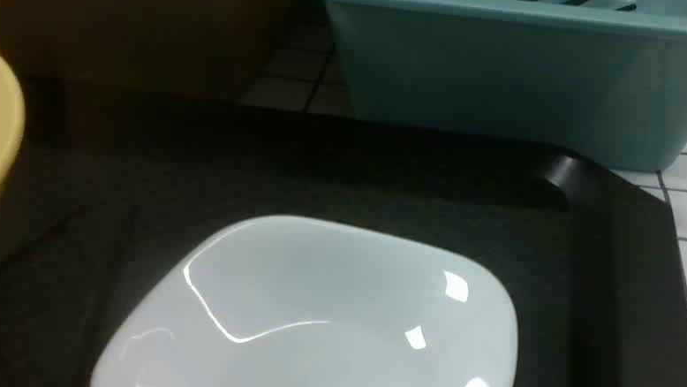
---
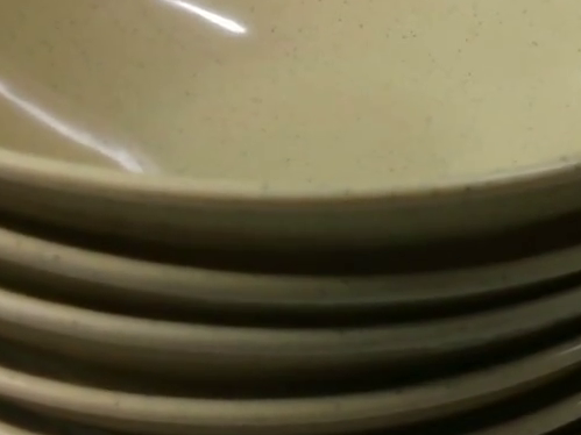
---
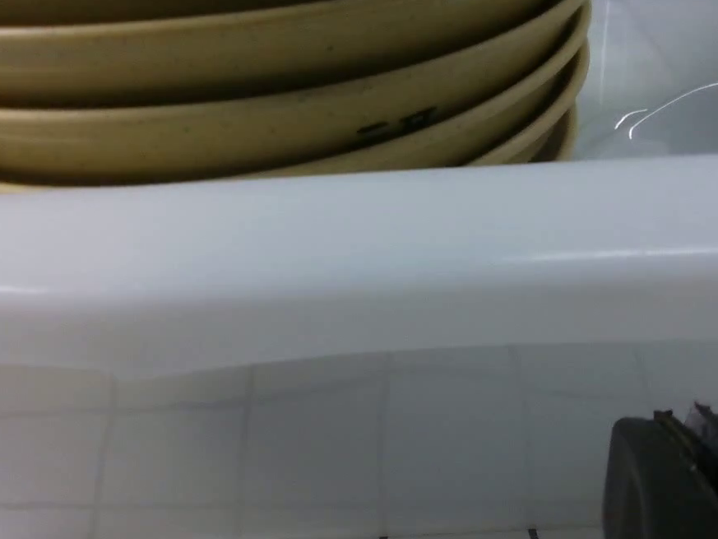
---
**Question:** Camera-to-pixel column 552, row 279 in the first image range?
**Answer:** Roughly 0.350 m.

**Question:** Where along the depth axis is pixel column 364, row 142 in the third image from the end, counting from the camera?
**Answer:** 0.432 m or so.

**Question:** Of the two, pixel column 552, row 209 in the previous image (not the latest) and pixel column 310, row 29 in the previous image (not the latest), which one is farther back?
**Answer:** It would be pixel column 310, row 29 in the previous image (not the latest).

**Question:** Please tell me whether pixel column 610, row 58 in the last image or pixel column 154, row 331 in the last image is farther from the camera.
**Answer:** Pixel column 610, row 58 in the last image, it's more distant.

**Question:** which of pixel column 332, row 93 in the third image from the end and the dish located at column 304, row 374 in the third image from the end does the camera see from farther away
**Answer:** It would be pixel column 332, row 93 in the third image from the end.

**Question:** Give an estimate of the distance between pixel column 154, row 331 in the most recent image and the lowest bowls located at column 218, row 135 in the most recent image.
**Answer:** The distance is about 0.054 m.

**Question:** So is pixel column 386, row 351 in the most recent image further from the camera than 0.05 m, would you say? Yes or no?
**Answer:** yes

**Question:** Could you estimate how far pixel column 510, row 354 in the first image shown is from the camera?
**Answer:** 0.269 m from the camera.

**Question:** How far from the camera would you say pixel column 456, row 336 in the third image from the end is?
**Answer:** I'd say 0.289 m.

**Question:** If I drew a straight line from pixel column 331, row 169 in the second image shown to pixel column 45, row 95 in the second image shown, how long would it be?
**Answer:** The distance is about 0.073 m.

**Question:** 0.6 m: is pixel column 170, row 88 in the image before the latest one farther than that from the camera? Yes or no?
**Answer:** no

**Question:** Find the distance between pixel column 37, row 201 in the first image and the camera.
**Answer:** I'd say 0.397 m.

